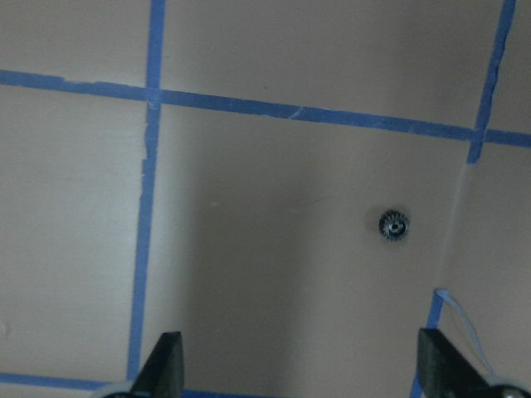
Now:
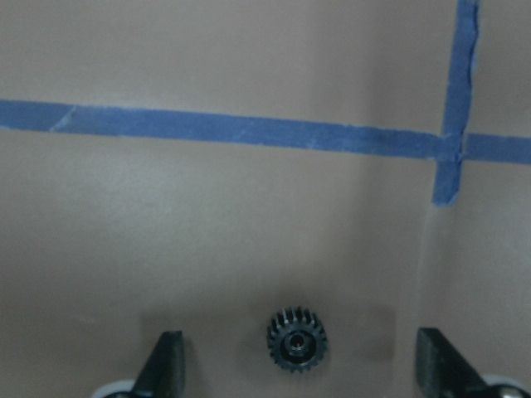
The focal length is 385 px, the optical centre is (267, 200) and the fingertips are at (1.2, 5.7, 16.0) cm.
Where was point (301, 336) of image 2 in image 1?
[397, 224]
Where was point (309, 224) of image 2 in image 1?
[405, 171]
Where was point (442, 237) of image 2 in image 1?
[469, 180]
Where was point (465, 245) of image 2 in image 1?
[480, 186]
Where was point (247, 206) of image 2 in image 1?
[376, 160]
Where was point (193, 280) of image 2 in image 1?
[346, 195]
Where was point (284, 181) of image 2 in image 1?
[395, 149]
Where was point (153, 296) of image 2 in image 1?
[326, 202]
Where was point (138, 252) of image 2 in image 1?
[321, 181]
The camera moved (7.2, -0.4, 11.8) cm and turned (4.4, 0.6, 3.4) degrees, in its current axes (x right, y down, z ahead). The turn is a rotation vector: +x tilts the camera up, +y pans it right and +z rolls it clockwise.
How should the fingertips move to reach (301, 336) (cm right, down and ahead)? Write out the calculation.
Match in image 1: (397, 224)
Lens distortion: small
Corrected for the turn = (397, 224) rotated by (-4.4, -0.6, -3.4) degrees = (395, 246)
Shift in x = 395 - 301 = 94 px
Pixels from centre = 395 - 267 = 128 px
Depth = (focal length × move right - pixels from centre × move ahead) / shift = (385 × 7.2 - 128 × 11.8) / 94 = (2772 - 1510.4) / 94 = 1261.6 / 94 = 13.4 cm
Right of the camera = (x - centre x) × depth / focal length = (301 - 267) × 13.4 / 385 = 1.2 cm
Down from the camera = (y - centre y) × depth / focal length = (336 - 200) × 13.4 / 385 = 4.7 cm
Offset = (right, down, depth) - fingertips = (1.2, 4.7, 13.4) - (1.2, 5.7, 16.0) = (0.0, -1.0, -2.6) cm
Between the fingers? maybe
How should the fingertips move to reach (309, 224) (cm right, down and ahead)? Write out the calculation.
Match in image 1: (405, 171)
Lens distortion: small
Corrected for the turn = (405, 171) rotated by (-4.4, -0.6, -3.4) degrees = (399, 193)
Shift in x = 399 - 309 = 90 px
Pixels from centre = 399 - 267 = 132 px
Depth = (focal length × move right - pixels from centre × move ahead) / shift = (385 × 7.2 - 132 × 11.8) / 90 = (2772 - 1557.6) / 90 = 1214.4 / 90 = 13.5 cm
Right of the camera = (x - centre x) × depth / focal length = (309 - 267) × 13.5 / 385 = 1.5 cm
Down from the camera = (y - centre y) × depth / focal length = (224 - 200) × 13.5 / 385 = 0.8 cm
Offset = (right, down, depth) - fingertips = (1.5, 0.8, 13.5) - (1.2, 5.7, 16.0) = (0.3, -4.9, -2.5) cm
Between the fingers? no
